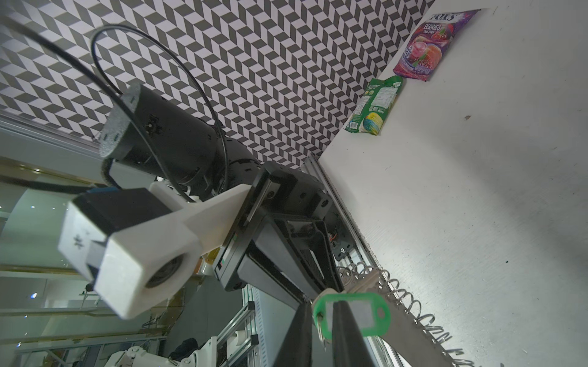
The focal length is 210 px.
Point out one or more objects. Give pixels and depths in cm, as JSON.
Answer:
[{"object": "green tag", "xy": [366, 313], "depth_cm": 11.6}]

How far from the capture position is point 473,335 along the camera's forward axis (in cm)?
30.7

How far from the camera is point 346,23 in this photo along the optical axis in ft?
1.76

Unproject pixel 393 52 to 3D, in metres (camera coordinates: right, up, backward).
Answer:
(0.250, 0.394, -0.617)

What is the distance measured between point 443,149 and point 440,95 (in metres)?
0.13

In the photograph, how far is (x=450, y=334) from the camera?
12.83 inches

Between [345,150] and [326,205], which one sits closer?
[326,205]

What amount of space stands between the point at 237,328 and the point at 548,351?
82.3 cm

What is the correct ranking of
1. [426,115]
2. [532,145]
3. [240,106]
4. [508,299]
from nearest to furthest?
[508,299] < [532,145] < [426,115] < [240,106]

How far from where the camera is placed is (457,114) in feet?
1.37

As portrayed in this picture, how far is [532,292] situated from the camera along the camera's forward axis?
27.5 cm

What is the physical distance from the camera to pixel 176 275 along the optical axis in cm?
9.9

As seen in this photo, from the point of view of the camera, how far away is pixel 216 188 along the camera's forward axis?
0.627 feet

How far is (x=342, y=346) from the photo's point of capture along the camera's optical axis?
0.222 ft

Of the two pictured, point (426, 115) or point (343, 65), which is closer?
point (426, 115)

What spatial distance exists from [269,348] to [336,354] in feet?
2.23

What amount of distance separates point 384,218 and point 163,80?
0.60 metres

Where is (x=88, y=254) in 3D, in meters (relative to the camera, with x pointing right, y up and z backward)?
(-0.091, -0.024, -0.084)
